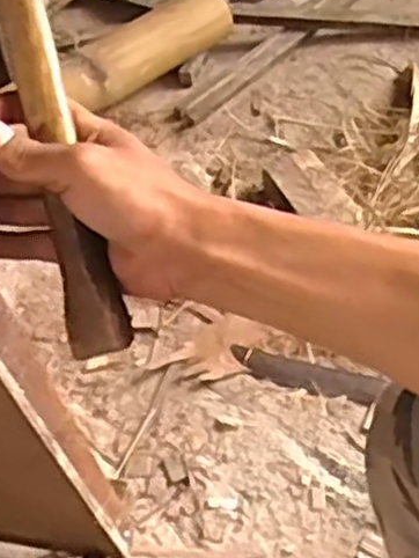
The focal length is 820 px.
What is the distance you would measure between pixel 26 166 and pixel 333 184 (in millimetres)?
730

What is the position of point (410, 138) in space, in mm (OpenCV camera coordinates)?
(284, -199, 1124)

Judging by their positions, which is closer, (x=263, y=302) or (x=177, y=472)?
(x=263, y=302)

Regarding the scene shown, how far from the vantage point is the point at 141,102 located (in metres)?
1.268

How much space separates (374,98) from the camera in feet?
3.999

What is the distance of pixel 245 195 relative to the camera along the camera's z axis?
1.153 meters

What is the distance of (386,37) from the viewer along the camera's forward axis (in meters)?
1.283

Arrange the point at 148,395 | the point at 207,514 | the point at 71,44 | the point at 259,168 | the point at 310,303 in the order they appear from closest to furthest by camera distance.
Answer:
1. the point at 310,303
2. the point at 207,514
3. the point at 148,395
4. the point at 259,168
5. the point at 71,44

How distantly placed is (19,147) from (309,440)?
1.979 feet

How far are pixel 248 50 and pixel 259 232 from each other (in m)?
1.024

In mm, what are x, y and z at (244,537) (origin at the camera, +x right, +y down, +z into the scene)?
(38, 262, 866)

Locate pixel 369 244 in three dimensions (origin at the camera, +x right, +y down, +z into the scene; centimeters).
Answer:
(7.6, -1.6, 38.1)

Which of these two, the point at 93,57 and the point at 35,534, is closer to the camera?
the point at 35,534

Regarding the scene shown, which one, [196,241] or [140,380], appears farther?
[140,380]

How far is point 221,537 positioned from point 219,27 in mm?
759

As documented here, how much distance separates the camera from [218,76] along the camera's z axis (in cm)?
127.9

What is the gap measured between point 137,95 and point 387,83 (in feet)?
1.281

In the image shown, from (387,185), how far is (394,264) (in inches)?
29.27

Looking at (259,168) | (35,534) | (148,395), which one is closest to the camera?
(35,534)

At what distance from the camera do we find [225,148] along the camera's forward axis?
119.6 centimetres

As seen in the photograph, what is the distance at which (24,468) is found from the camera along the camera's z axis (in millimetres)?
645

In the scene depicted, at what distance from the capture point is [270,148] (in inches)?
47.16

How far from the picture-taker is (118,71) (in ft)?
3.828
